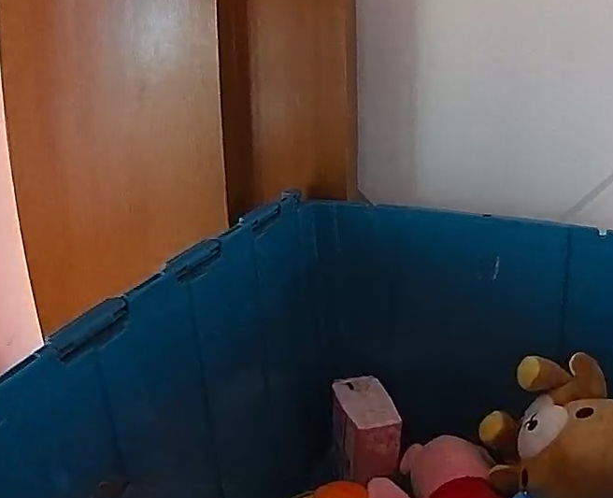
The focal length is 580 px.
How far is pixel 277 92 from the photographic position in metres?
0.589

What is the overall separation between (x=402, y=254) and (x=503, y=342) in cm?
13.4

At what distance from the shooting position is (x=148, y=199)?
0.613 meters

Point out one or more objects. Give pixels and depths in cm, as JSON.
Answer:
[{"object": "brown bear", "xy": [586, 444], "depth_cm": 34.6}, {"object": "pink box", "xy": [366, 430], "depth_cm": 50.3}, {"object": "blue storage bin", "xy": [228, 350], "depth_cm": 43.0}]

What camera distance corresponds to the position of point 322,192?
2.007 ft

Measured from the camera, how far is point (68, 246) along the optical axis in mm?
663

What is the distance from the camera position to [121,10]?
1.823 feet

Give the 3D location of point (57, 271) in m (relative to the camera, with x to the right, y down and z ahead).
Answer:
(-0.315, 0.021, 0.679)

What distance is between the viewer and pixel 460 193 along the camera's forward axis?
67.1 centimetres

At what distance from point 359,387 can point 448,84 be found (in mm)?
359

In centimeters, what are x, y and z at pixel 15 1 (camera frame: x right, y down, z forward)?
(-34.6, -31.1, 58.3)

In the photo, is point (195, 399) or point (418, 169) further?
point (418, 169)

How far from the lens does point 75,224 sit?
0.650 metres

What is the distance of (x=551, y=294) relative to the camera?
1.697 ft

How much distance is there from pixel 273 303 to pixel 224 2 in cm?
31.1

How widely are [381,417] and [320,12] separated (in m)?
0.406

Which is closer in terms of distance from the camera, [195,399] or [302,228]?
[195,399]

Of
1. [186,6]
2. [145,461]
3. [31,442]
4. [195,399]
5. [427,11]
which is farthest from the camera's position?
[427,11]
